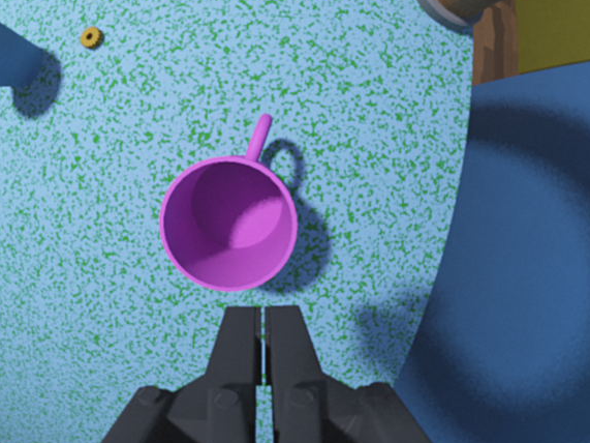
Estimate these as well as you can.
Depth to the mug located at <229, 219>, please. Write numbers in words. Twenty-nine centimetres
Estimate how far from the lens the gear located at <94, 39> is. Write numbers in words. Twenty-three centimetres
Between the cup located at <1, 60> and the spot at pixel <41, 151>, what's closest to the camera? The cup located at <1, 60>
